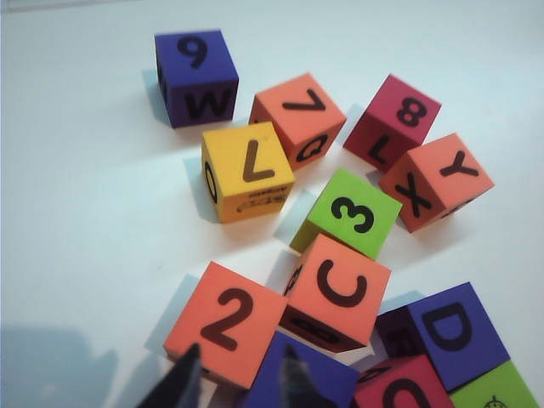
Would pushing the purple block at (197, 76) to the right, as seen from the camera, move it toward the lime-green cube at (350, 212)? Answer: yes
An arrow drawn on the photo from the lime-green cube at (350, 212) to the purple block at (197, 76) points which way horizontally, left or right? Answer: left
